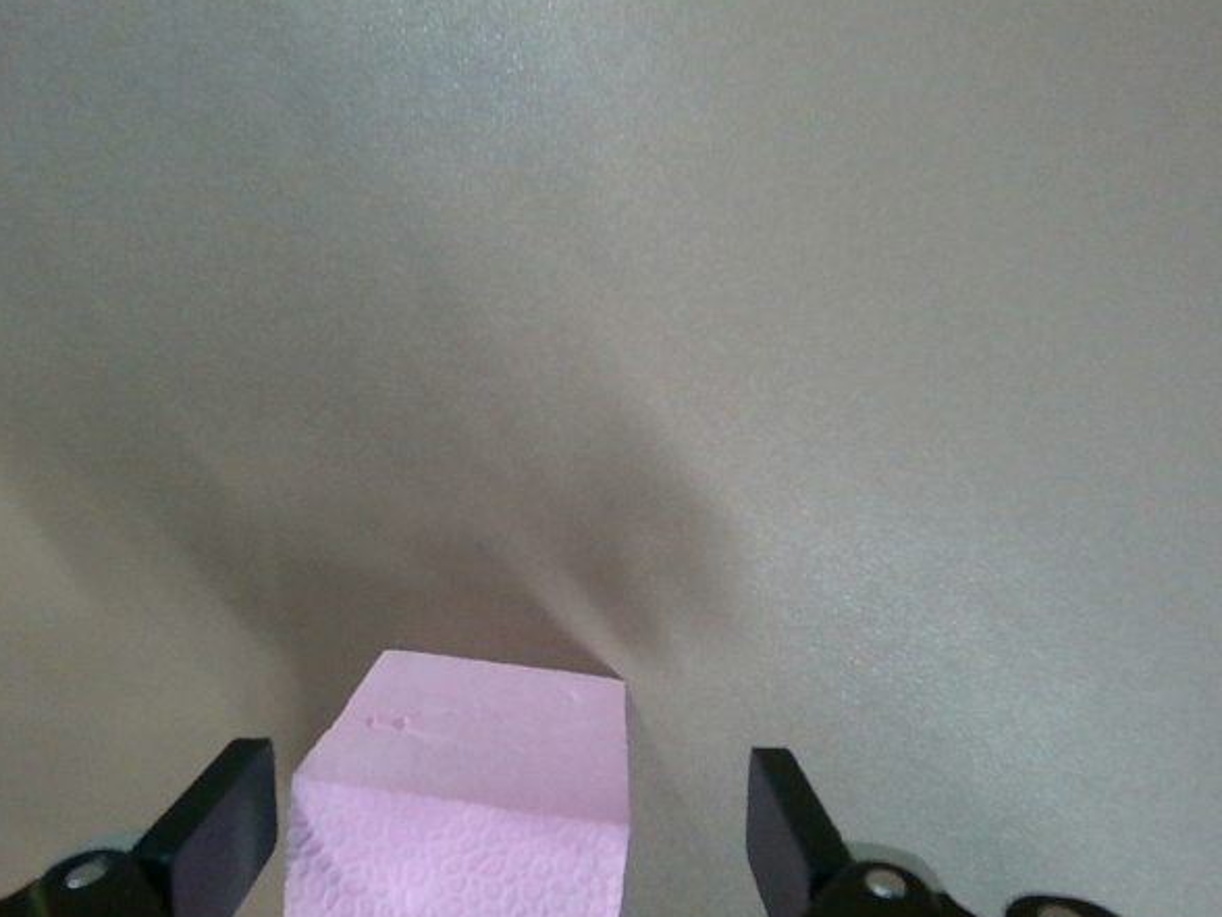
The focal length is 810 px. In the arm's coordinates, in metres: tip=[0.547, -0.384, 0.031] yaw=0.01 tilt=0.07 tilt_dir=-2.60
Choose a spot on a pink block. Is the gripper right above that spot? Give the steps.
Pink block: pixel (462, 811)
Going straight down, the gripper lands at: (512, 787)
Error right in the image ≈ -0.004 m
Error up in the image ≈ 0.012 m, after correcting for the viewing angle (in raw pixels, the point is below the landing spot)
Image right, in the arm's axes = (cos(yaw), sin(yaw)) = (cos(0.01), sin(0.01)) = (1.000, 0.010)
Image up, in the arm's axes = (-sin(yaw), cos(yaw)) = (-0.010, 1.000)
Move = error right × image right + error up × image up = -0.004 × (1.000, 0.010) + 0.012 × (-0.010, 1.000) = (-0.004, 0.012) m
New position = tip + move = (0.547, -0.384) + (-0.004, 0.012) = (0.543, -0.372) m
Distance to move = √((-0.004)² + 0.012²) = 0.013 m
Lined up (within 0.02 m)? 0.013 < 0.02, so yes
